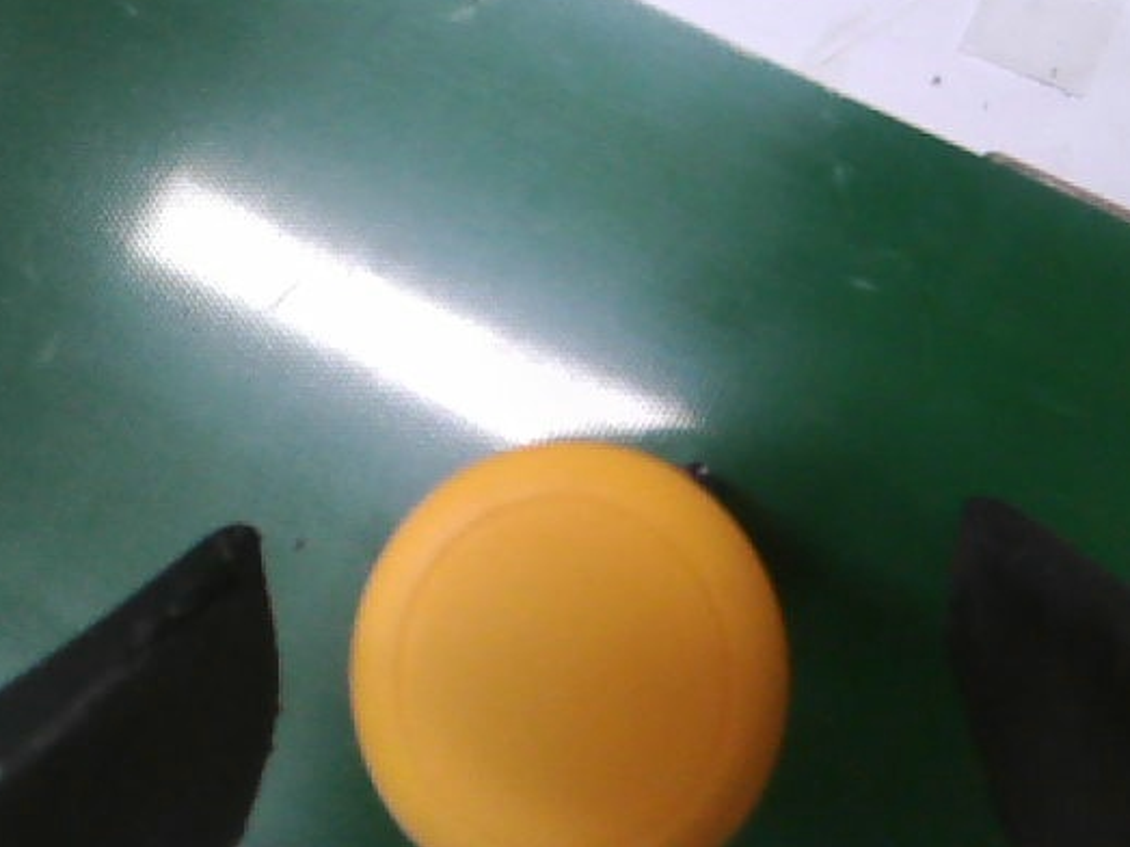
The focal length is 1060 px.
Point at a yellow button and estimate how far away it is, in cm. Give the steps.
Position in the image: (569, 644)
Edges: (353, 644), (787, 644)
Apparent size = 787 - 353 = 434 px
Actual size: about 4.8 cm
Distance = focal length * actual size / apparent size = 1060 * 4.8 / 434 = 11.7 cm
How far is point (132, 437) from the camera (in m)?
0.17
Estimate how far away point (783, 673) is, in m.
0.12
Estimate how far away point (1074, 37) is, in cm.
24.9
